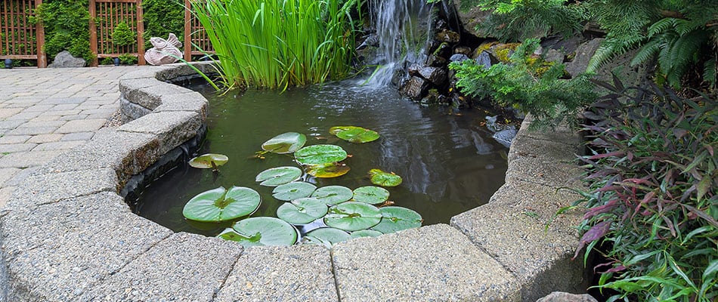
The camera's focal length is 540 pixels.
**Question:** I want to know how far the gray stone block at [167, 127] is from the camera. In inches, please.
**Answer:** 74.0

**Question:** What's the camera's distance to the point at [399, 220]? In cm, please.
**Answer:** 152.9

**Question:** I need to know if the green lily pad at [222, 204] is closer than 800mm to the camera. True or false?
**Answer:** false

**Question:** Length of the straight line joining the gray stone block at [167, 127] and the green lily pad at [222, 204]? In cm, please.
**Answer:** 44.6

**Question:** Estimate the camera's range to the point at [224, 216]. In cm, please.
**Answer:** 154.5

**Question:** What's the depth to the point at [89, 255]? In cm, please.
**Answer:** 113.0

